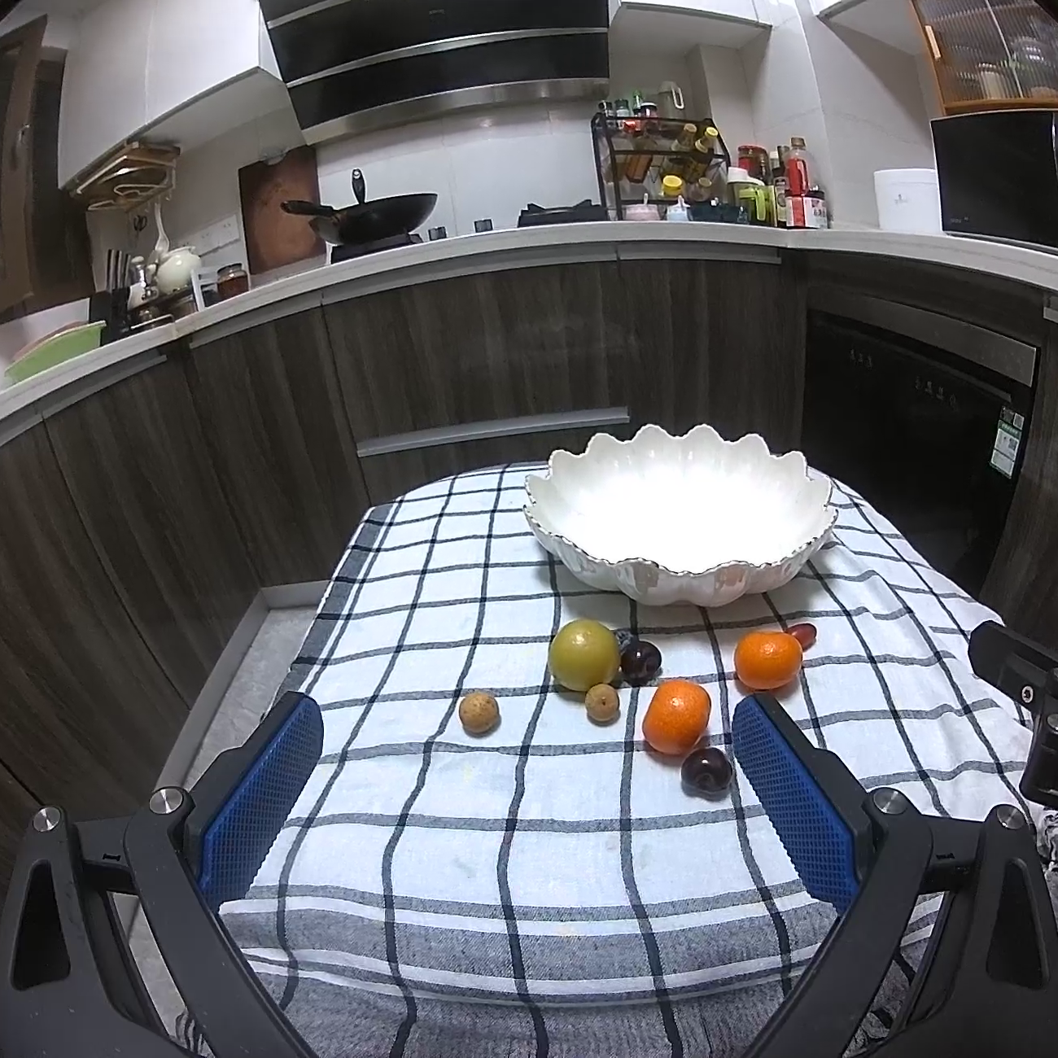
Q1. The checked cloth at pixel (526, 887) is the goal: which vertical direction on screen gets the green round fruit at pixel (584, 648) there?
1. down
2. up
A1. 1. down

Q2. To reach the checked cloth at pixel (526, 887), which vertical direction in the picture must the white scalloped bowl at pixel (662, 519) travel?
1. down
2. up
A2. 1. down

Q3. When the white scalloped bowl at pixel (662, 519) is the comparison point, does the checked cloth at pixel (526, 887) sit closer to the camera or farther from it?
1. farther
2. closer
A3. 2. closer

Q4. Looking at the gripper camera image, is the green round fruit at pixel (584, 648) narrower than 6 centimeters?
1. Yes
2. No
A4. 1. Yes

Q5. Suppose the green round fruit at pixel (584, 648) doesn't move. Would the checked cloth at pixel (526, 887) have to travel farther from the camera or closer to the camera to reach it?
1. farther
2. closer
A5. 1. farther

